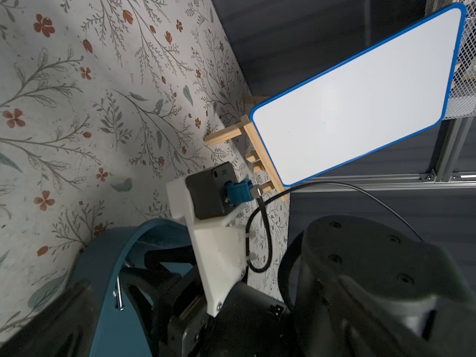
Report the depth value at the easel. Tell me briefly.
The depth is 437 millimetres.
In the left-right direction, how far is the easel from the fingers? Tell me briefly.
87 millimetres to the right, more or less.
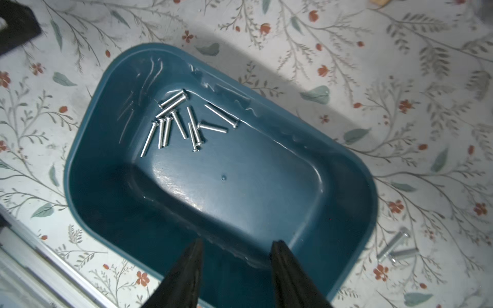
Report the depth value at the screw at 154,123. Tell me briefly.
The depth is 196 millimetres.
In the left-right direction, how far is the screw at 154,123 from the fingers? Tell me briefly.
98 millimetres to the left, more or less.
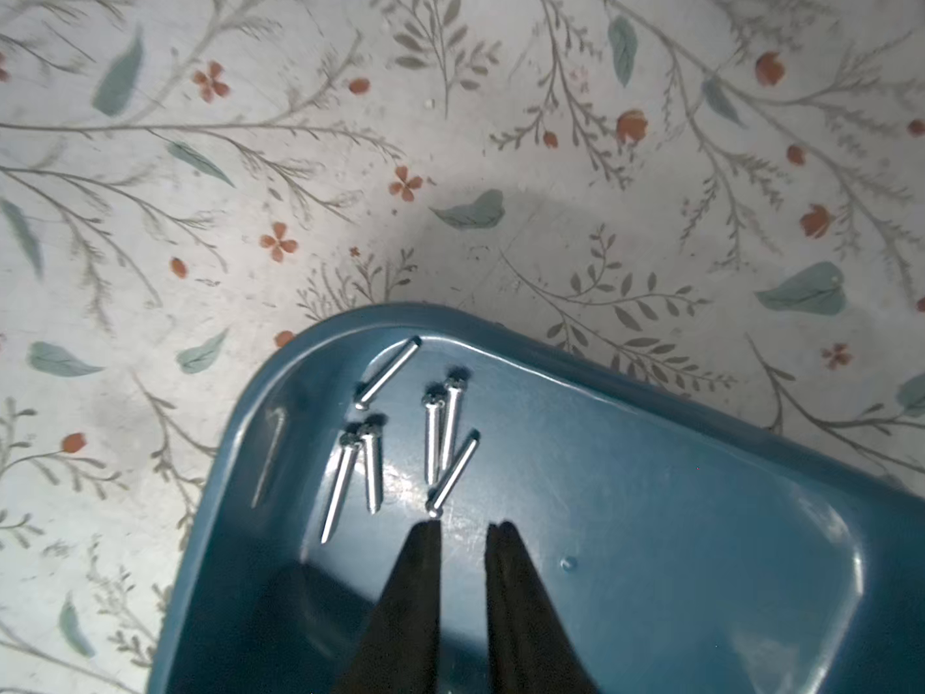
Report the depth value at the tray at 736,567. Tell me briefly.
The depth is 177 millimetres.
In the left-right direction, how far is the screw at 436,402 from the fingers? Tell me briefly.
14 millimetres to the left, more or less.
